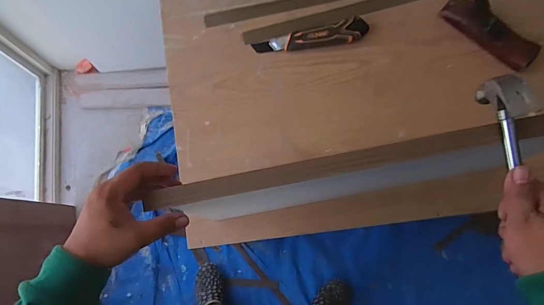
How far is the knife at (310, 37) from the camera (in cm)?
74.3
